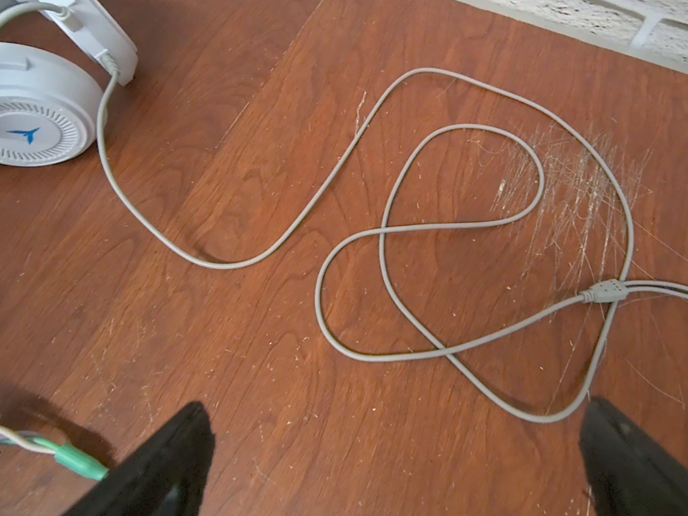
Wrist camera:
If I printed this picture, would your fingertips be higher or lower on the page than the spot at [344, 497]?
higher
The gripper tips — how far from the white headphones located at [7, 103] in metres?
0.340
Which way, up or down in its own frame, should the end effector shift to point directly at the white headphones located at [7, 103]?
up
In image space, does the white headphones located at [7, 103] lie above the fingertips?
yes
